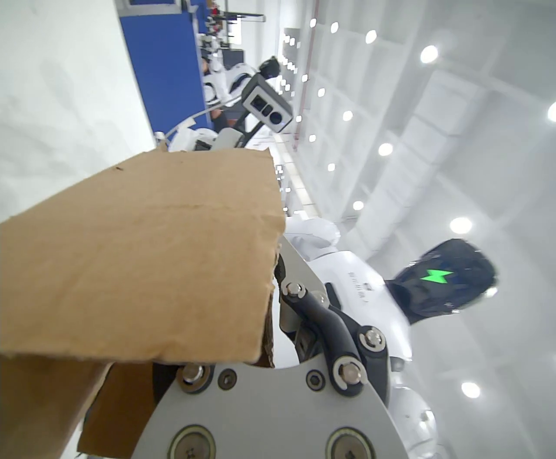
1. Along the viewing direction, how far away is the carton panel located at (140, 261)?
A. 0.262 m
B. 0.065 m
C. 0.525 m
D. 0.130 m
B
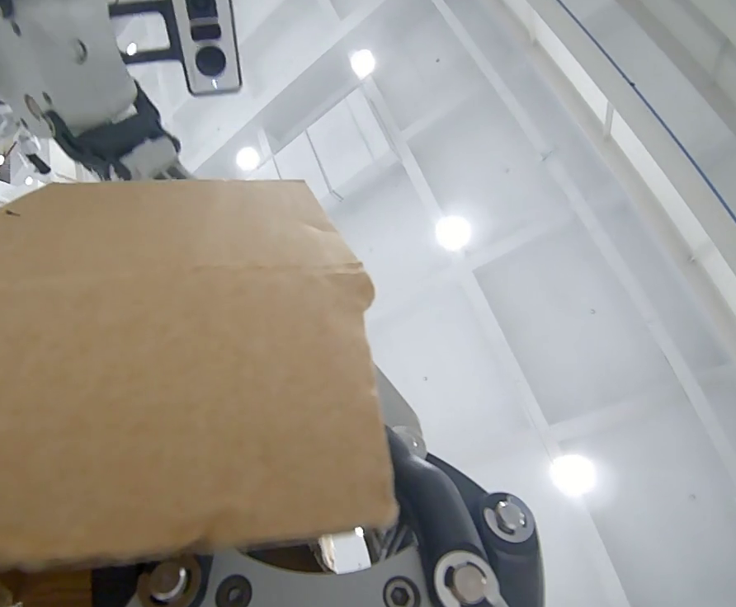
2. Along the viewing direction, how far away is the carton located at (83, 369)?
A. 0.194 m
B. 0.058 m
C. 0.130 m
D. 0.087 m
B
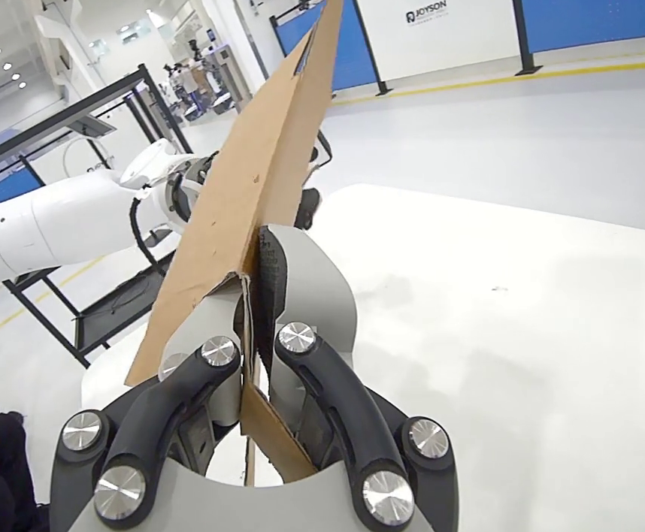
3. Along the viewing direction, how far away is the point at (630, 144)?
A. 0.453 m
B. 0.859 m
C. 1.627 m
C
